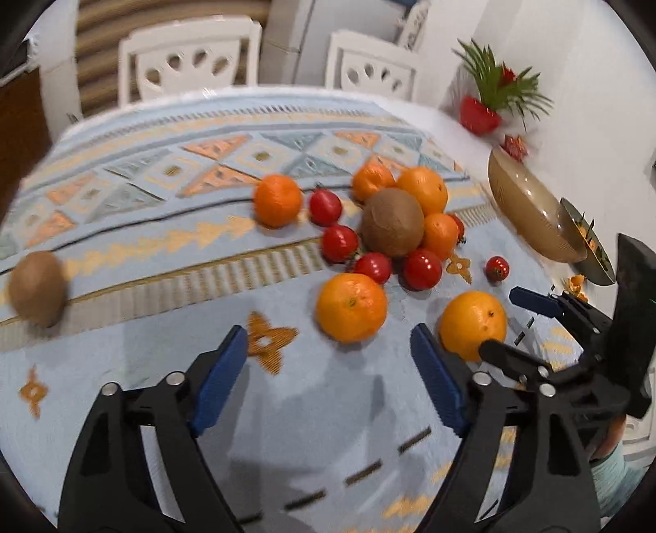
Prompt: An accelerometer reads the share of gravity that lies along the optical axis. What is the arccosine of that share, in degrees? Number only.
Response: 36

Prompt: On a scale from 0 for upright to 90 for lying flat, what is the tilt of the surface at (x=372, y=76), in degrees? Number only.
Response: 17

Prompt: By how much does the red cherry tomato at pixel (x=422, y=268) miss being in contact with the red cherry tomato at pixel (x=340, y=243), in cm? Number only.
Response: 4.0

